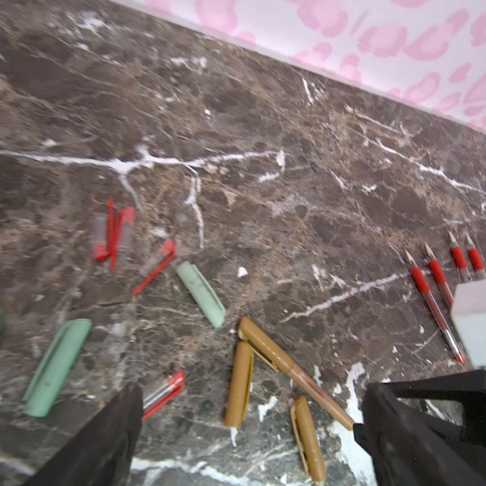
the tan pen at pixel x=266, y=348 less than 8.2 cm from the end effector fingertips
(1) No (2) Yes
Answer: (1) No
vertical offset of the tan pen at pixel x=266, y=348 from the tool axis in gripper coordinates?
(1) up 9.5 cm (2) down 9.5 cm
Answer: (2) down 9.5 cm
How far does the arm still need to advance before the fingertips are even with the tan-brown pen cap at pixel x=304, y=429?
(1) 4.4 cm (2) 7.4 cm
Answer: (2) 7.4 cm
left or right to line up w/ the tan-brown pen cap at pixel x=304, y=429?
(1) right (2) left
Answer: (1) right
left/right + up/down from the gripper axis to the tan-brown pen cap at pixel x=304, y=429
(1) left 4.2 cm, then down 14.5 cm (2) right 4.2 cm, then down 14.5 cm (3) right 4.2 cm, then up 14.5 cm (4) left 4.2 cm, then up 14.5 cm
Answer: (2) right 4.2 cm, then down 14.5 cm
